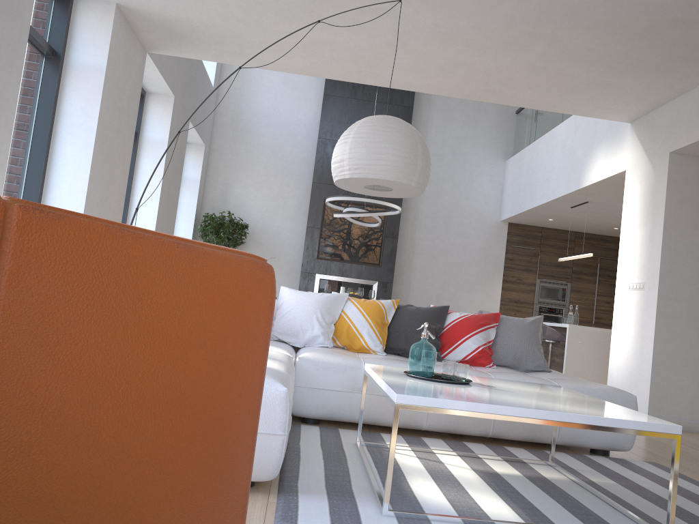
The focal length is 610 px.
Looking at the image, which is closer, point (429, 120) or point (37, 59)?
point (37, 59)

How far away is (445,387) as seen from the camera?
258 centimetres

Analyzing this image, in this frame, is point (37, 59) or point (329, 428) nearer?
point (329, 428)

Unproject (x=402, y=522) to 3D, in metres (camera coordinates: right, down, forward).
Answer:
(0.19, 0.91, 2.12)

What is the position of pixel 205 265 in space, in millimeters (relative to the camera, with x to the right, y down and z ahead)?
(-179, 4, 751)

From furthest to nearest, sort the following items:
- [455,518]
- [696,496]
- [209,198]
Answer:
[209,198] → [696,496] → [455,518]

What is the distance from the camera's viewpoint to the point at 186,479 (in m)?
0.72

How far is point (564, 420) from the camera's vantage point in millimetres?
2236

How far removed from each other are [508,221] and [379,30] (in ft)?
19.6

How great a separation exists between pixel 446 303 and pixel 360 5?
20.9 feet

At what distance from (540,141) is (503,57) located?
4.00 metres

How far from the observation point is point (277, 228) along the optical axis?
32.9 feet

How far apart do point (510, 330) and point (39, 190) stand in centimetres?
383

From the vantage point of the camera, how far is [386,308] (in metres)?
4.41

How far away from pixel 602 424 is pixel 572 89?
421 centimetres

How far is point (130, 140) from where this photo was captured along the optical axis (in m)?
5.84

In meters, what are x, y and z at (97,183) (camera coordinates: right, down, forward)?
(-2.12, -0.67, 5.11)

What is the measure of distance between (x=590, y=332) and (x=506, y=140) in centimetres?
437

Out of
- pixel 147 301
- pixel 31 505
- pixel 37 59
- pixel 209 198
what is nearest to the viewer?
pixel 31 505

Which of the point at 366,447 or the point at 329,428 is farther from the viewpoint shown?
the point at 329,428

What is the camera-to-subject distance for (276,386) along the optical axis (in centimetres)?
230

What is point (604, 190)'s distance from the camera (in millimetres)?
7272

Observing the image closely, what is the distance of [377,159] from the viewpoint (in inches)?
132
